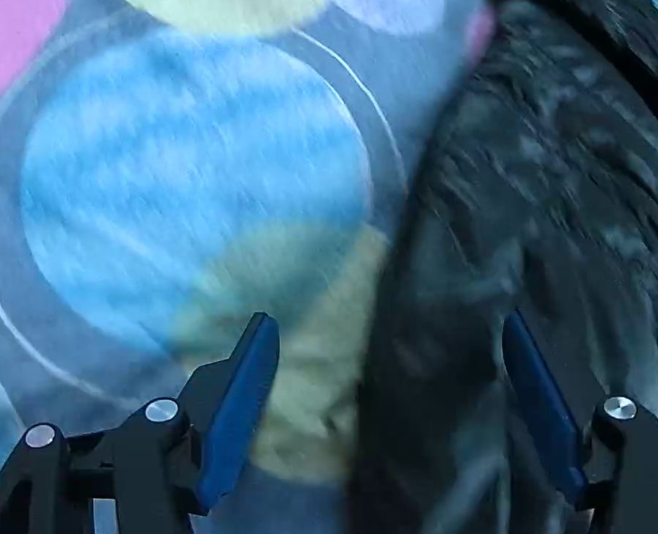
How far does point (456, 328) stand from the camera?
0.403ft

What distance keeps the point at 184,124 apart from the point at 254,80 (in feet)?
0.111

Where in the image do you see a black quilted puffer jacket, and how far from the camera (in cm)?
[578, 231], 15.4 cm

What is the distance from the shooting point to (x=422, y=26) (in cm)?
20.3

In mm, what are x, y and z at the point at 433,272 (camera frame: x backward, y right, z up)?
(-131, 31, -2)

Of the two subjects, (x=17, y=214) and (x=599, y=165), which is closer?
(x=17, y=214)

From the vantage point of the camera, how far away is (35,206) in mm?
111

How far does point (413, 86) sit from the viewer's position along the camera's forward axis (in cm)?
18.6

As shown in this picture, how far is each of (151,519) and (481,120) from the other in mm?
165

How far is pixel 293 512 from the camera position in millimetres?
112

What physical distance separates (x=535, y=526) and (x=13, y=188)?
0.589 feet

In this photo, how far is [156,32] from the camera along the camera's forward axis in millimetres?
144

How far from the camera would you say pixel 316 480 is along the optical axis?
0.118 metres

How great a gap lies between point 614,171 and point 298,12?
16.6 centimetres

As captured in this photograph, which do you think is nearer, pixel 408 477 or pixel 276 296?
pixel 408 477

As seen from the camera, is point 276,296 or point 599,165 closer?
point 276,296

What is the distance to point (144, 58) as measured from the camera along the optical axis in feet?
0.457

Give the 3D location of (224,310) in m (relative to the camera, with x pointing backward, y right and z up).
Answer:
(-0.125, -0.030, -0.013)
